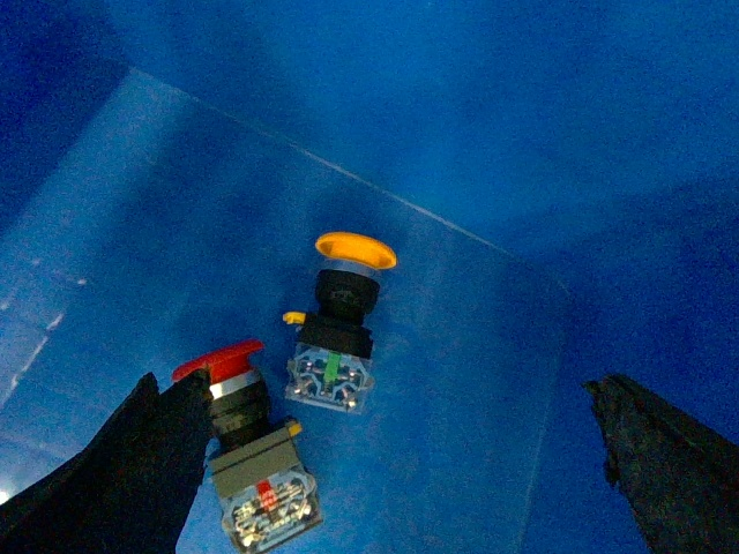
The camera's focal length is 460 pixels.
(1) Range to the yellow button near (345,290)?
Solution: Roughly 8.2 inches.
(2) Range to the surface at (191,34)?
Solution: Roughly 8.1 inches.
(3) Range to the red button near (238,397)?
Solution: Roughly 7.3 inches.
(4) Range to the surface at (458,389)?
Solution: Roughly 9.5 inches.
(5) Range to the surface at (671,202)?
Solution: Roughly 7.5 inches.
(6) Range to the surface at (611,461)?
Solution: Roughly 3.9 inches.
